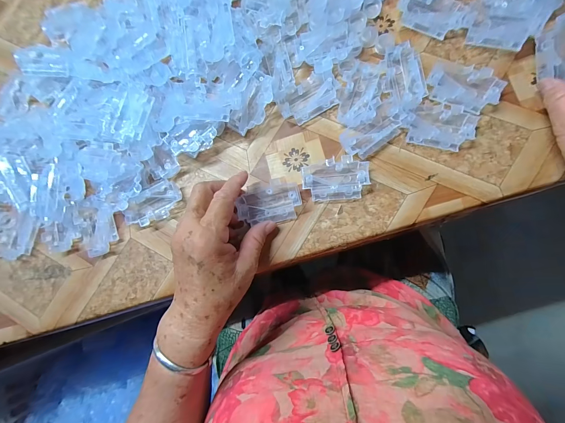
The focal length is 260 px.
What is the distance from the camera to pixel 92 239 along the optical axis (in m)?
0.31

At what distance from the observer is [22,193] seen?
0.30m

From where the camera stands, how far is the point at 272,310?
389mm

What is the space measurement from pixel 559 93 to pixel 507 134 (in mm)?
46

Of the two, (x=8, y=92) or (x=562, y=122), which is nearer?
(x=562, y=122)

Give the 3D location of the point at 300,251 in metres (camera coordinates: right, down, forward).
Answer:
(0.020, 0.042, 0.281)

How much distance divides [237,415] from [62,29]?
18.57 inches

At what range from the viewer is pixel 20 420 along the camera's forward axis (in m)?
0.68

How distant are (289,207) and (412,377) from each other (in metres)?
0.18

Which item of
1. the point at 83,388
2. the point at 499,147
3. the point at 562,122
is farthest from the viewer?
the point at 83,388

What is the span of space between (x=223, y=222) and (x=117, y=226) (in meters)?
0.16

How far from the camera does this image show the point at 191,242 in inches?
8.74

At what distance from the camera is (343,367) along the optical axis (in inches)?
9.38

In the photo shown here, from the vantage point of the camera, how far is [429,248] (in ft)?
1.33

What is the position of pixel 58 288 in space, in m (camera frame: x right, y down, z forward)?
(-0.269, 0.092, 0.316)

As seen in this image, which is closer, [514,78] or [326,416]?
[326,416]

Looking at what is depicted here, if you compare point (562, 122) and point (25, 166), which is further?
point (25, 166)

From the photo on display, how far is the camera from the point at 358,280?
1.380 feet

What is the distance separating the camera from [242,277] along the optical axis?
24.1 centimetres

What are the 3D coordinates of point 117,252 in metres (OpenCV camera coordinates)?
(-0.195, 0.048, 0.311)

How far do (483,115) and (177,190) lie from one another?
337mm

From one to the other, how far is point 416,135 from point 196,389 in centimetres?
33.5

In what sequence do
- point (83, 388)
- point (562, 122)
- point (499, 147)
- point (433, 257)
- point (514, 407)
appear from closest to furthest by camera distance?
1. point (514, 407)
2. point (562, 122)
3. point (499, 147)
4. point (433, 257)
5. point (83, 388)
